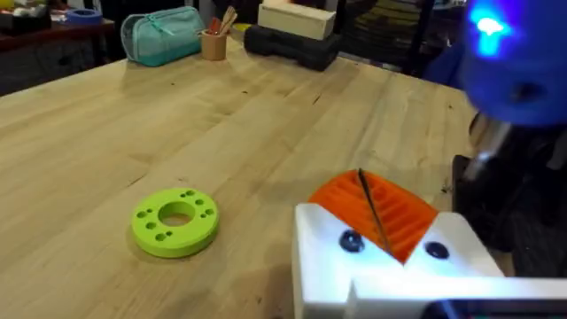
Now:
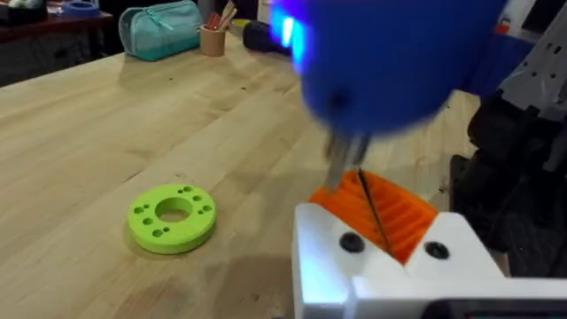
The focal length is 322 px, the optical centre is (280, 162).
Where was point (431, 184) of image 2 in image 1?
[433, 185]
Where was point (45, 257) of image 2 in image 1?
[50, 262]
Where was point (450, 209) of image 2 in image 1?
[452, 209]
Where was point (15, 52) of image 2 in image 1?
[20, 60]
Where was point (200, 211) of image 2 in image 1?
[203, 214]
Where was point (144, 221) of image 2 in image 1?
[147, 226]
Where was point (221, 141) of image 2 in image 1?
[222, 145]
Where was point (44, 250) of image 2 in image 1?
[49, 255]
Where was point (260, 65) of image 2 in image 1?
[261, 68]
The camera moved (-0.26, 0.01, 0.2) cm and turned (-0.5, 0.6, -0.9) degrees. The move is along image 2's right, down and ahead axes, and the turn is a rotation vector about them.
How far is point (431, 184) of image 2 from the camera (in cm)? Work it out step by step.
In image 1: (433, 185)
Lens distortion: small
Corrected for the turn = (433, 185) rotated by (0.5, -0.6, 0.9) degrees = (428, 184)
Parallax in x = 428 - 431 = -3 px, too small to triangulate
Depth by eye ≈ 52.6 cm
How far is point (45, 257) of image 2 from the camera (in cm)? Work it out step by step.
In image 1: (50, 262)
Lens distortion: small
Corrected for the turn = (50, 262) rotated by (0.5, -0.6, 0.9) degrees = (44, 256)
Parallax in x = 44 - 45 = -1 px, too small to triangulate
Depth by eye ≈ 32.0 cm
